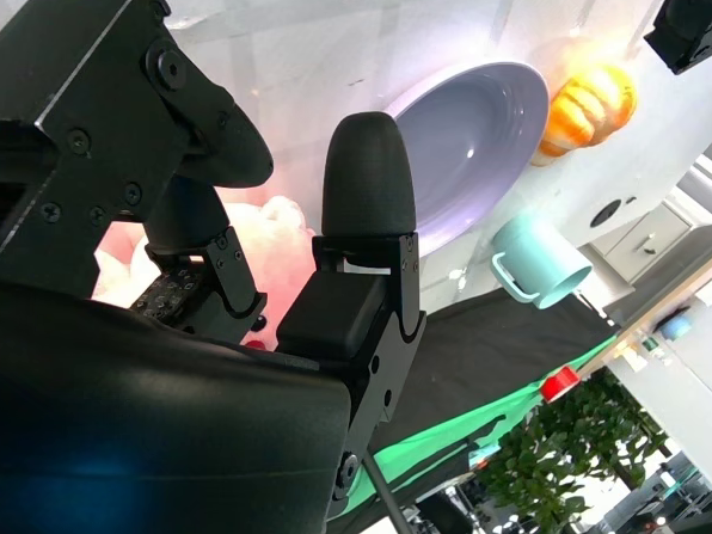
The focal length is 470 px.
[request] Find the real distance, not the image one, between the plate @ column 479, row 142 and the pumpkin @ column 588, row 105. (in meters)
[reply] 0.091
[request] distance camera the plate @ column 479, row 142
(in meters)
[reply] 0.375
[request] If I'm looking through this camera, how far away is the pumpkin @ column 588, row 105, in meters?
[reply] 0.371
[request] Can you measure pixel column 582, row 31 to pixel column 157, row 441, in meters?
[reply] 0.396
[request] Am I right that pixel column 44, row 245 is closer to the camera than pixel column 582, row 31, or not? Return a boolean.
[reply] True
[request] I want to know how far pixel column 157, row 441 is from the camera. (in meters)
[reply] 0.056
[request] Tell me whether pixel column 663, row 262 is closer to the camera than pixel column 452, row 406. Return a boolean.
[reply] False
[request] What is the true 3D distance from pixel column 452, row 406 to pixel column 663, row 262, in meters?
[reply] 1.350
